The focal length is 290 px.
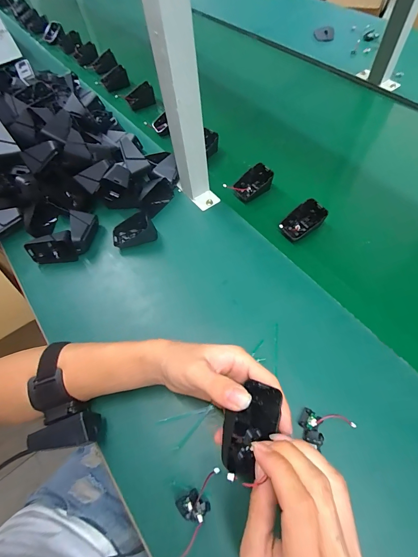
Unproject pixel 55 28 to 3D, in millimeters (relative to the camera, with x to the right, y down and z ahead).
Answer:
(-466, -764, 864)

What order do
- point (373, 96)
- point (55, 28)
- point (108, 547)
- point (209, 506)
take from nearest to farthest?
point (209, 506), point (108, 547), point (373, 96), point (55, 28)

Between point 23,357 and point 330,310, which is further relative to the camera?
point 330,310

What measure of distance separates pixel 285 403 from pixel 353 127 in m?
0.725

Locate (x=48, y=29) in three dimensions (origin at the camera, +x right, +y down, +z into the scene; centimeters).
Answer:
(-48.6, -76.1, 86.4)

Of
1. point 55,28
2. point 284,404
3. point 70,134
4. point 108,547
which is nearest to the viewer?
point 284,404

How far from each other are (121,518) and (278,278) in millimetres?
398

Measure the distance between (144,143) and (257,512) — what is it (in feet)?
2.114

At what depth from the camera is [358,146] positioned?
700 mm

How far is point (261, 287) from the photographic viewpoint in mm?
432

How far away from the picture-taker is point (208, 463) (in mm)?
327

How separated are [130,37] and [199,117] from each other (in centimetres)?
172.2

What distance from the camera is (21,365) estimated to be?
343 millimetres

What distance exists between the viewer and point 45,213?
1.648 feet

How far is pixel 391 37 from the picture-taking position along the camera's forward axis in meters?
0.571

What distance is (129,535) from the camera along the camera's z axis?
15.67 inches

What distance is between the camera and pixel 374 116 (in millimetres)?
676

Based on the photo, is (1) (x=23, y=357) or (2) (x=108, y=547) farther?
(2) (x=108, y=547)

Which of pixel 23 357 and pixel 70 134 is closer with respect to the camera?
pixel 23 357

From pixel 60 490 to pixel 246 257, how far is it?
441mm

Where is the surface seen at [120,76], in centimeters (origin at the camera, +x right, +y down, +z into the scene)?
(-22.4, -51.4, 71.9)

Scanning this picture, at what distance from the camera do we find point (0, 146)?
1.476 feet

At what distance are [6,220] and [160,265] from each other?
0.264 meters
